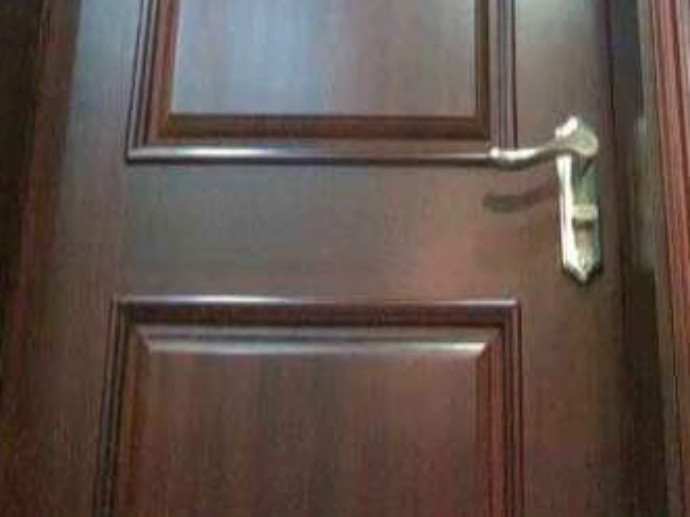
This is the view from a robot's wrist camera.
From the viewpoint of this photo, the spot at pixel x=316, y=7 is 33.4 in away.
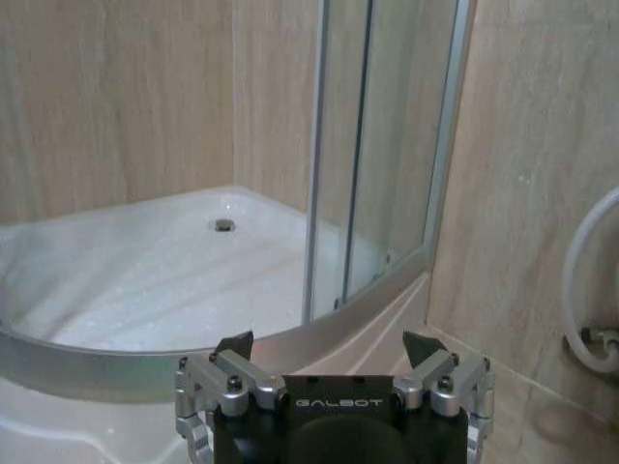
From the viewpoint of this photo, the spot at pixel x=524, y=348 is 26.8 in away.
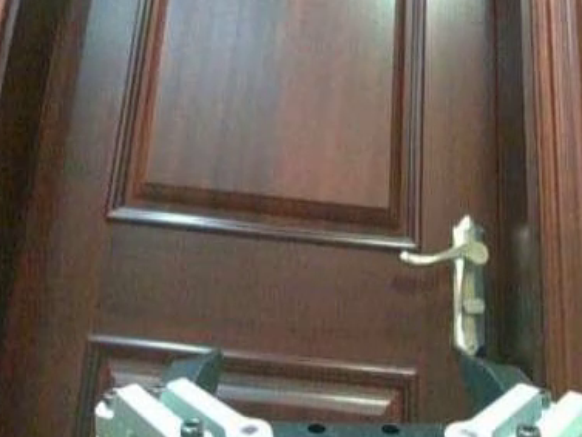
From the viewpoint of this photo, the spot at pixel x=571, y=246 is 23.3 in away.
